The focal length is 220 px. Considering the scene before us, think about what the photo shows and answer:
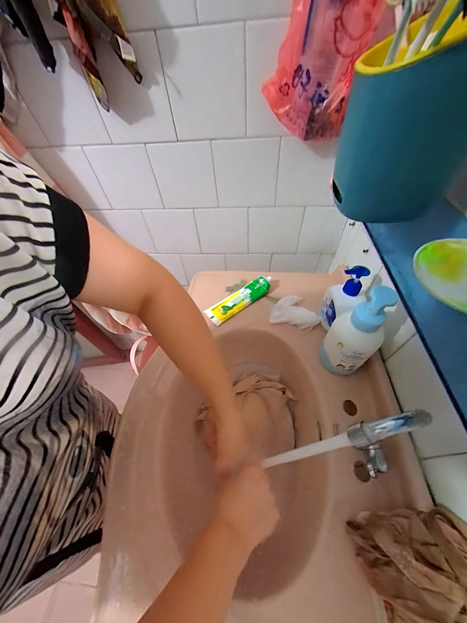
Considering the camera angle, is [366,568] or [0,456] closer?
[0,456]

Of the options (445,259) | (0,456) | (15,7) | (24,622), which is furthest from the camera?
(24,622)

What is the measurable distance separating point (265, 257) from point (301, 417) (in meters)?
0.463

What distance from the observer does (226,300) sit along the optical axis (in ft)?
1.820

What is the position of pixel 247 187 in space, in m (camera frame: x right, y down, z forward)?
(0.035, -0.311, 0.547)

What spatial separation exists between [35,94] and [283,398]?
791mm

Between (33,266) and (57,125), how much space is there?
49.0cm

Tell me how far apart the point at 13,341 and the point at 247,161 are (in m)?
0.535

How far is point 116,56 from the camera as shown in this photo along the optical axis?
375mm

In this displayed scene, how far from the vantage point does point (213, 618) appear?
0.670 ft

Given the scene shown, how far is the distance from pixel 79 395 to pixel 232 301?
35.7 centimetres

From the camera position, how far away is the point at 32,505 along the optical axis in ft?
0.617

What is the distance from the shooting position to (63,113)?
0.446 meters

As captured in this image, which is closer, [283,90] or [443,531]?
[443,531]

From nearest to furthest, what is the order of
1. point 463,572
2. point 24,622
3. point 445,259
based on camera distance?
point 445,259 < point 463,572 < point 24,622

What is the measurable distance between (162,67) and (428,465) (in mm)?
765

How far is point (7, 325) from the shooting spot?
6.89 inches

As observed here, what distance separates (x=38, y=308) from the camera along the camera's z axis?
0.218 metres

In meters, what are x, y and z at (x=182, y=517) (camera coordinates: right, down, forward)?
(-0.077, 0.312, 0.331)

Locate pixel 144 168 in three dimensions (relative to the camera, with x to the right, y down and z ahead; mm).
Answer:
(-211, -339, 519)

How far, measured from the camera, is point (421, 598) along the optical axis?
8.98 inches

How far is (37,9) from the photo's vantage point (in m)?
0.341

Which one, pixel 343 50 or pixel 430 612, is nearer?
pixel 430 612
